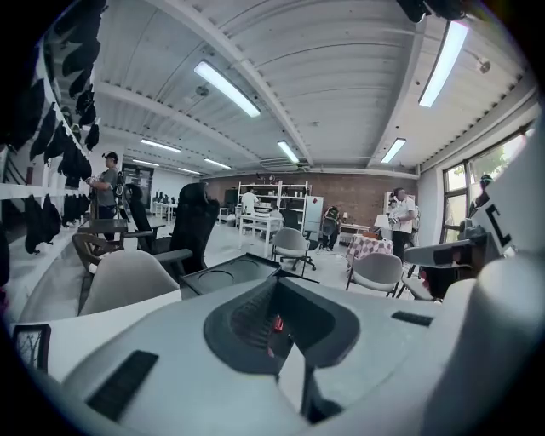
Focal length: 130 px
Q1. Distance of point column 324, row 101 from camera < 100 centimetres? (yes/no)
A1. No

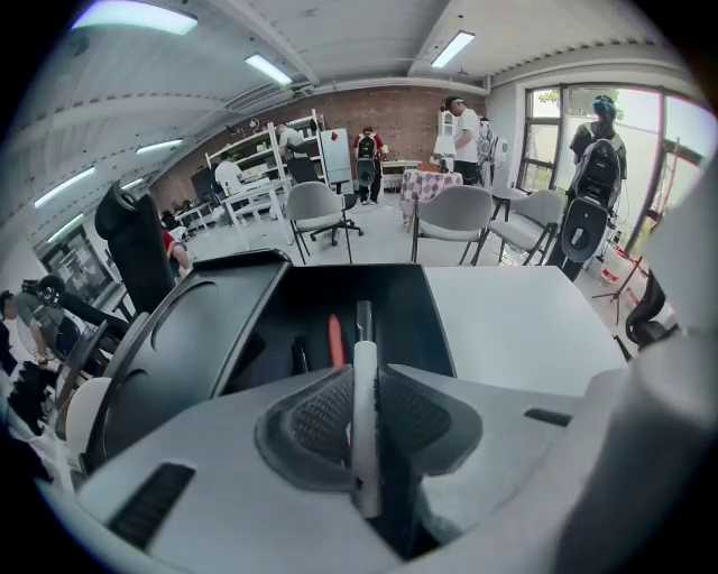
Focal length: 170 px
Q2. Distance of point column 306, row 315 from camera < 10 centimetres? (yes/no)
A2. No

